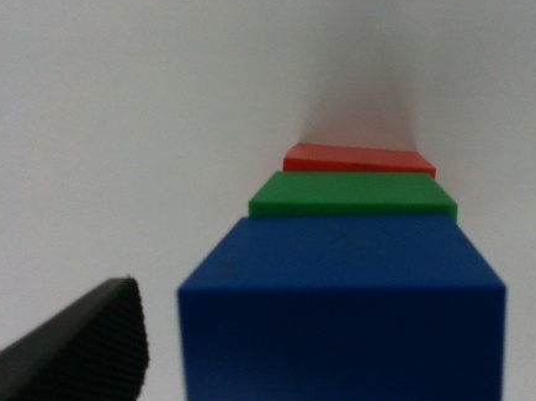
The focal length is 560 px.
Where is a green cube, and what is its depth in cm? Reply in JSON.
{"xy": [297, 192], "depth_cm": 16.0}
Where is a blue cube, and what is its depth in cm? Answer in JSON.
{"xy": [341, 308], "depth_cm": 10.1}
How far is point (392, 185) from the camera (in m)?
0.173
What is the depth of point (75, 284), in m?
0.241
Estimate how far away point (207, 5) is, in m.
0.221
